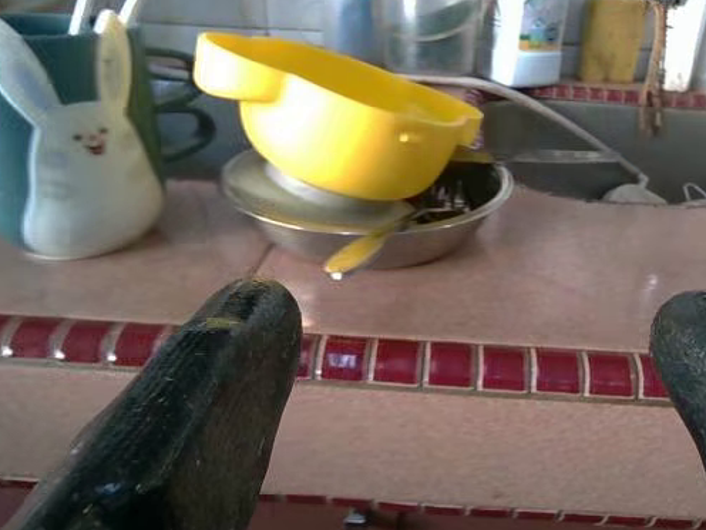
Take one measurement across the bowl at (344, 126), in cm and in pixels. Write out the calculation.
Physical size ≈ 11.3 cm
Opposite edges: (193, 71), (446, 164)
Size in pixels = √((446 - 193)² + (164 - 71)²) = 270 px
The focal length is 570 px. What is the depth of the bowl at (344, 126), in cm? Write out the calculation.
Depth = focal length · physical size / size in pixels = 570 · 11.3 / 270 = 23.9 cm
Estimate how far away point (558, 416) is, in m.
0.207
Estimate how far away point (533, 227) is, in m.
0.307
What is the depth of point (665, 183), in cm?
66.2
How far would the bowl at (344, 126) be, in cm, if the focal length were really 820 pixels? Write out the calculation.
Depth = focal length · physical size / size in pixels = 820 · 11.3 / 270 = 34.3 cm
